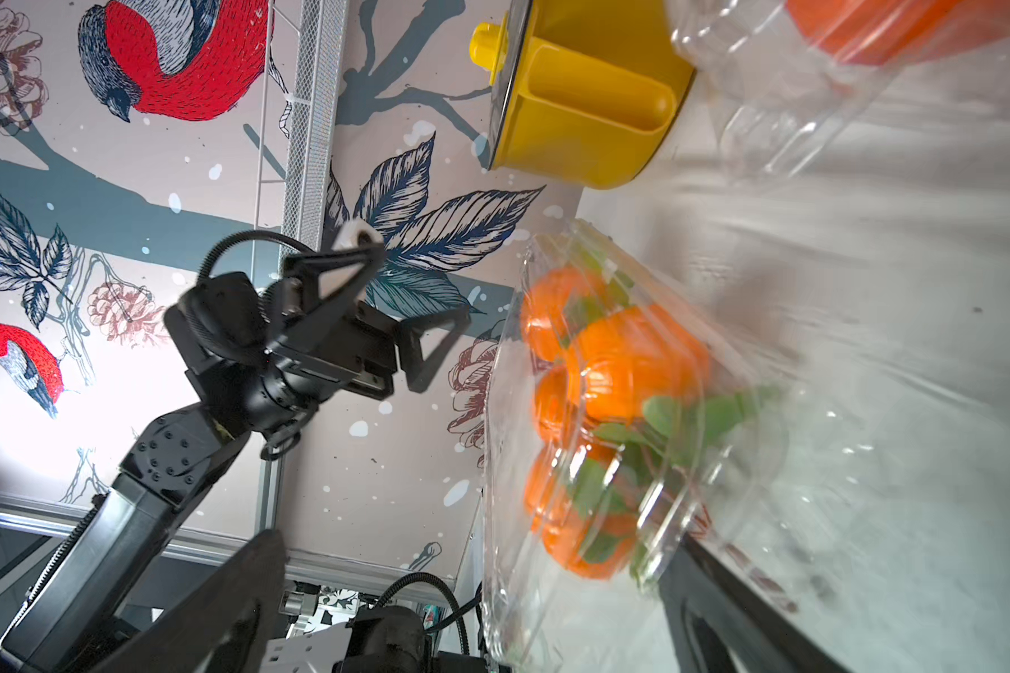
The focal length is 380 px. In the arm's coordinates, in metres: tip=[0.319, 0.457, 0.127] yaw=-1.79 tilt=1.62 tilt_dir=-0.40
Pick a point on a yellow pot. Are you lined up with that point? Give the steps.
Yellow pot: at (587, 73)
Going straight down, the gripper lands at: (876, 651)
Offset right in the picture ≈ 0.162 m, ignoring height (the point only appears left of the landing spot because of the viewpoint)
Offset up in the picture ≈ 0.172 m
Picture right, in the arm's axes = (cos(yaw), sin(yaw)) = (cos(-1.79), sin(-1.79)) = (-0.217, -0.976)
Picture up, in the arm's axes = (-sin(yaw), cos(yaw)) = (0.976, -0.217)
Move = offset right × picture right + offset up × picture up = 0.162 × (-0.217, -0.976) + 0.172 × (0.976, -0.217) = (0.133, -0.195) m
Goal = tip + move = (0.319, 0.457) + (0.133, -0.195) = (0.452, 0.262) m
Length of the move = √(0.133² + (-0.195)²) = 0.236 m
Lined up (within 0.02 m)? 0.236 ≥ 0.02, so no
